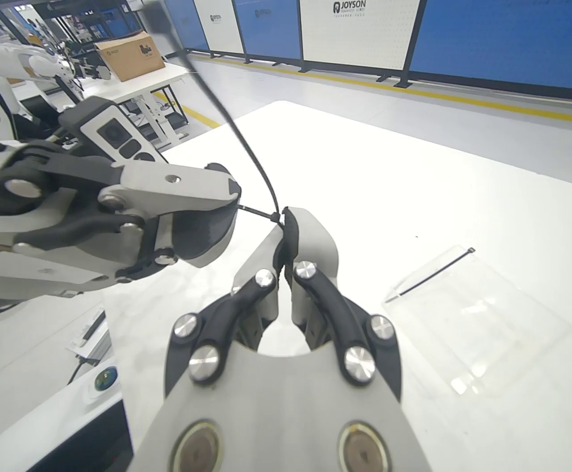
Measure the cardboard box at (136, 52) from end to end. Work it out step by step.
Physical size ≈ 30.4 cm
Opposite edges: (106, 63), (155, 46)
Apparent size = √((155 − 106)² + (63 − 46)²) = 52 px
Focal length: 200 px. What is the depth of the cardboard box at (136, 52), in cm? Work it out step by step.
Depth = focal length × physical size / apparent size = 200 × 30.4 / 52 = 116.9 cm
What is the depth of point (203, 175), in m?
0.10
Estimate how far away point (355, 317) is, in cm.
7.1
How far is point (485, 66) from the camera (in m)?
1.49
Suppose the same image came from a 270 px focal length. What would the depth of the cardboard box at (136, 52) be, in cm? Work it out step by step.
Depth = focal length × physical size / apparent size = 270 × 30.4 / 52 = 157.8 cm
